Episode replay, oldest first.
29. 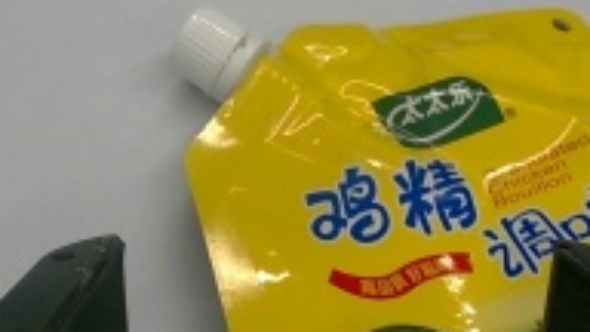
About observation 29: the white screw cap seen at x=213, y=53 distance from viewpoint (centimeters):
19
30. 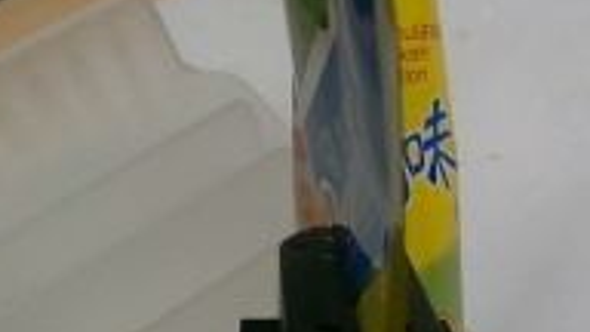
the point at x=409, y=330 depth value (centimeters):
8
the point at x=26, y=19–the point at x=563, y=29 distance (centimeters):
29
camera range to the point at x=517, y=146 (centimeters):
28
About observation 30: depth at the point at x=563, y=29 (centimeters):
31
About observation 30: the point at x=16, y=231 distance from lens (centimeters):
24
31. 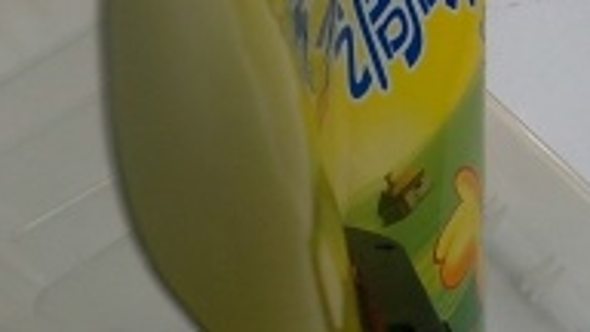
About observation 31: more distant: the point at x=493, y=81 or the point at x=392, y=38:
point at x=493, y=81
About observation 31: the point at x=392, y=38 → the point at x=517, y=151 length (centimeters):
14
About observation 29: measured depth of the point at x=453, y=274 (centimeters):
16
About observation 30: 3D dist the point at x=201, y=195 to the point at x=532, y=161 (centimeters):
13
